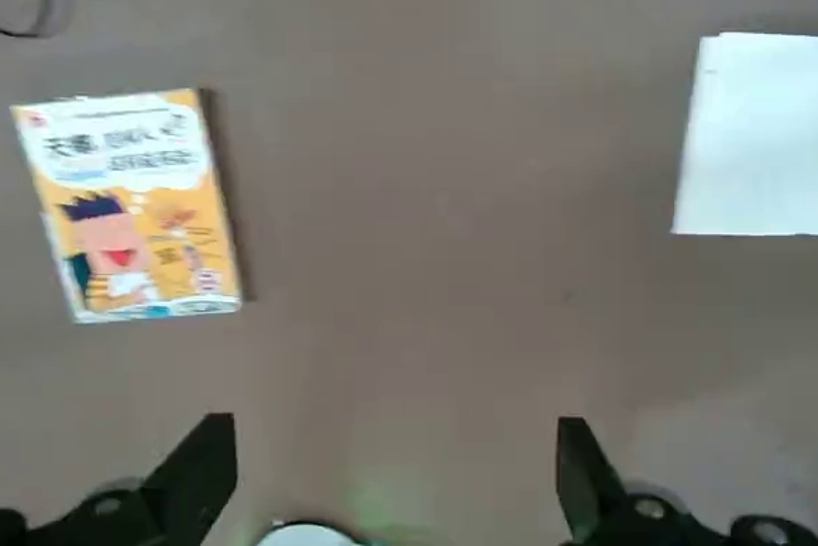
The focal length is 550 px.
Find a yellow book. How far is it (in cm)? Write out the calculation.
Location: (123, 171)
Edges: (104, 97), (154, 316)
Span in pixels = √((154 - 104)² + (316 - 97)²) = 225 px
Actual span ≈ 22.9 cm
Depth = focal length × actual span / span in pixels = 550 × 22.9 / 225 = 56.0 cm
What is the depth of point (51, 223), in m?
0.555
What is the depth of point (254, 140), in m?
0.565
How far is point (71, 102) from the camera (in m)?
0.519
